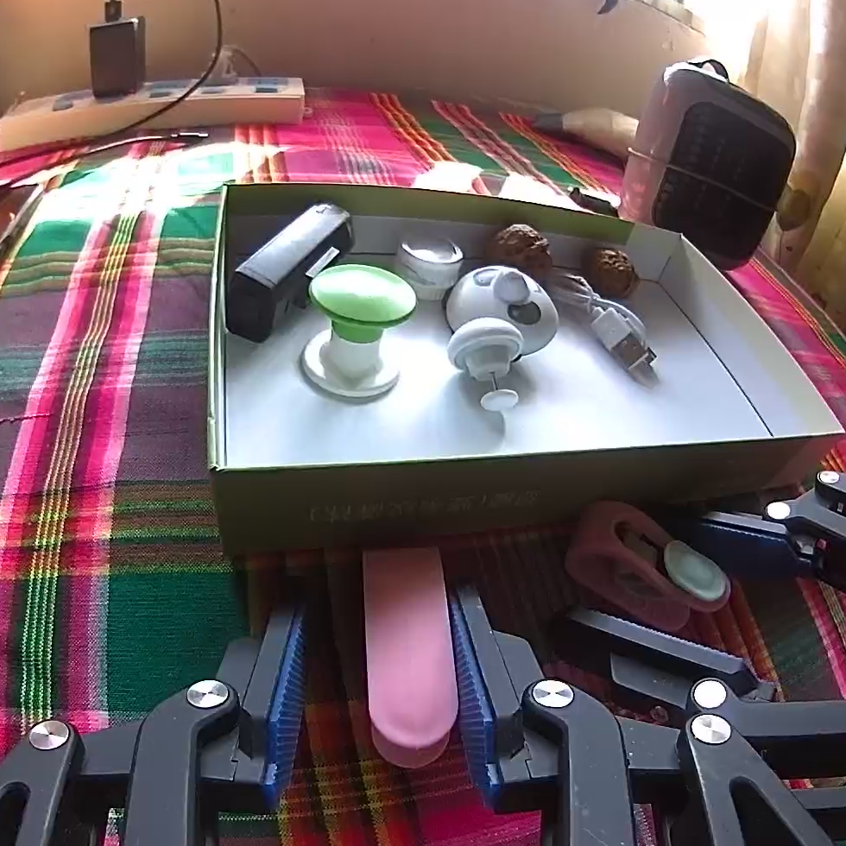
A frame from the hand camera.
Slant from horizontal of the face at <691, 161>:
84 deg
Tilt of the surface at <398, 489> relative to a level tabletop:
90 deg
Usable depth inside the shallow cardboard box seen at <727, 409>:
3.6 cm
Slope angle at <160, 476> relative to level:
0 deg
